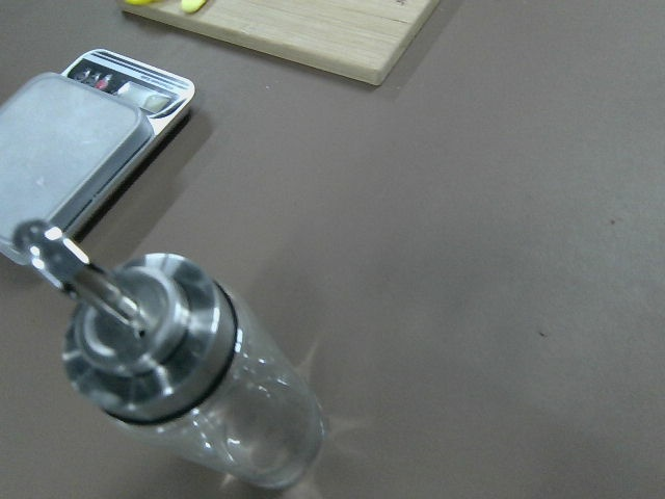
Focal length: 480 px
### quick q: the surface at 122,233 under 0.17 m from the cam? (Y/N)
N.

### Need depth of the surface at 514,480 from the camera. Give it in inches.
Roughly 10.1 in.

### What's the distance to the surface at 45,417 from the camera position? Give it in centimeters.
Roughly 31.4 cm.

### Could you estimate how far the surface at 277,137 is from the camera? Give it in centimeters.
Roughly 40.3 cm.

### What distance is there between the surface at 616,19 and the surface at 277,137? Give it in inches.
Roughly 12.1 in.

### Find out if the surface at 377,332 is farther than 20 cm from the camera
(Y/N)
Y.

